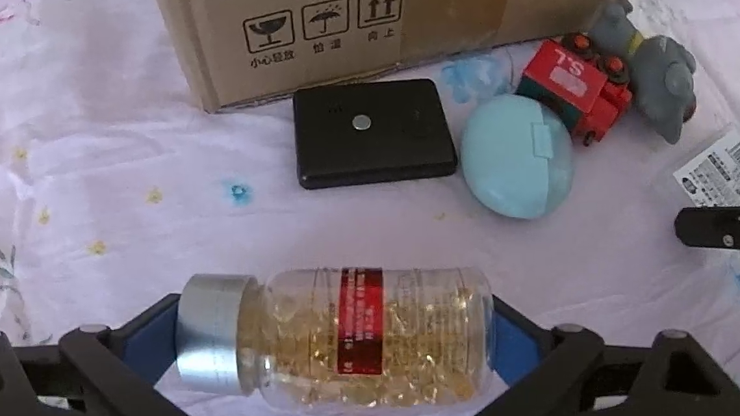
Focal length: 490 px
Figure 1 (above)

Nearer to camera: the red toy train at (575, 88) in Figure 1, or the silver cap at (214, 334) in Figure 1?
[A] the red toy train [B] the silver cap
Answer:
B
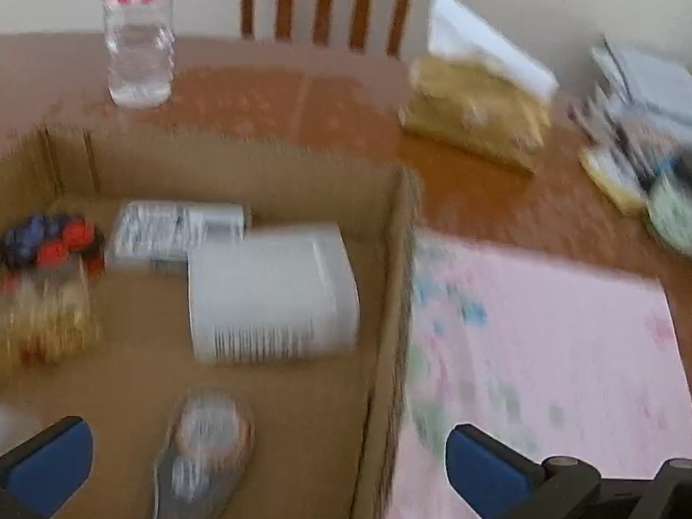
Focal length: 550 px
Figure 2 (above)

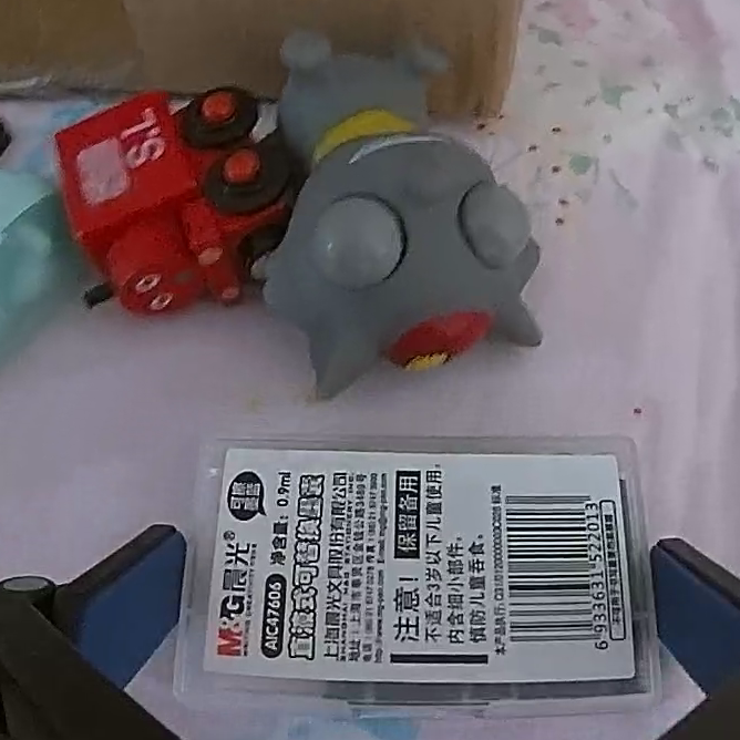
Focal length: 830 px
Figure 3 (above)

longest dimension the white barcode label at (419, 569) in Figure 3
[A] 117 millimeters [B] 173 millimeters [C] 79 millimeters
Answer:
C
